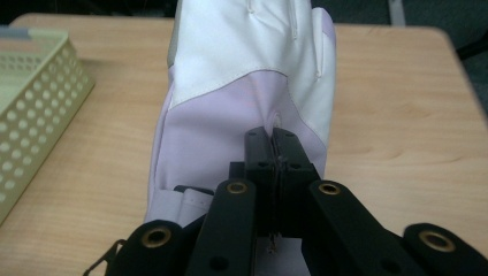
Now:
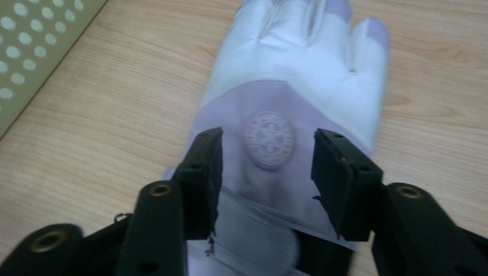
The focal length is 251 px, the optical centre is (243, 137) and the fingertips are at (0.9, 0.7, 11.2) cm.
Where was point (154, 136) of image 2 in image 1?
[126, 197]
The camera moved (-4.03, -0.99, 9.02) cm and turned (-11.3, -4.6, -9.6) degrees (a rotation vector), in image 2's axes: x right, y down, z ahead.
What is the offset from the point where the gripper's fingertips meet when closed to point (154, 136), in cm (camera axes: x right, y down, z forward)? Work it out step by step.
Same point in image 1: (126, 197)
Lens distortion: small
With the camera's turn undone = (126, 197) rotated by (11.3, 4.6, 9.6) degrees = (148, 128)
Disparity in y = 128 - 136 = -8 px, too small to triangulate
Depth ≈ 20.5 cm
Right of the camera = (x - centre x) · depth / focal length = (154 - 243) · 20.5 / 251 = -7.3 cm
Down from the camera = (y - centre y) · depth / focal length = (136 - 137) · 20.5 / 251 = -0.1 cm
From the fingertips = (right, down, depth) - fingertips = (-7.3, -0.1, 20.5) - (0.9, 0.7, 11.2) = (-8.2, -0.8, 9.3) cm
Would the fingertips close on that exact spot? no
